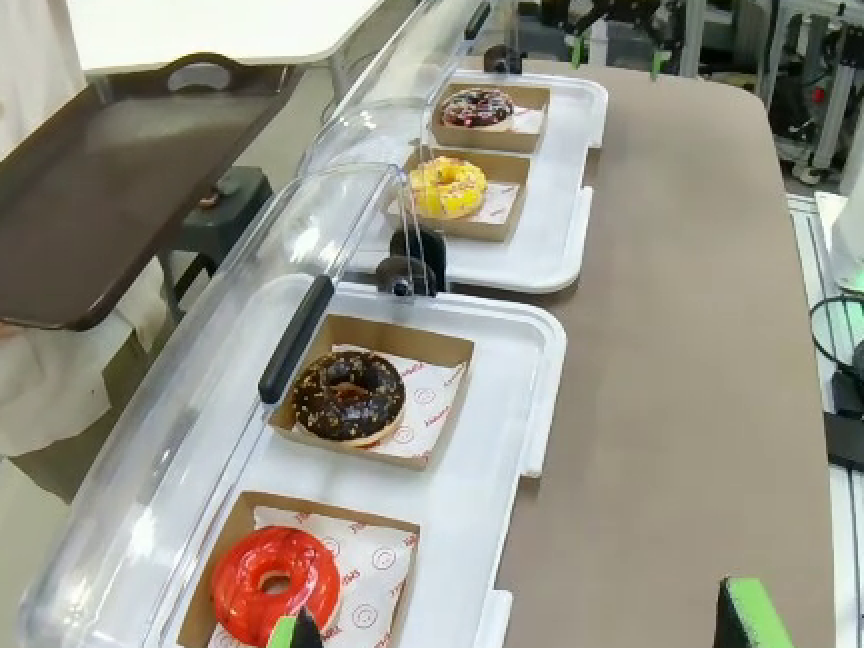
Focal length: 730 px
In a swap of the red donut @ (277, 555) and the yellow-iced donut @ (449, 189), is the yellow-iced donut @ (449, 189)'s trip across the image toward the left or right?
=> left
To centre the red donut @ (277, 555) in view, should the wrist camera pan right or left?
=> left
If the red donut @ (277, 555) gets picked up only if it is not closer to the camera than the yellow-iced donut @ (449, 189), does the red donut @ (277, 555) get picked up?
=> no
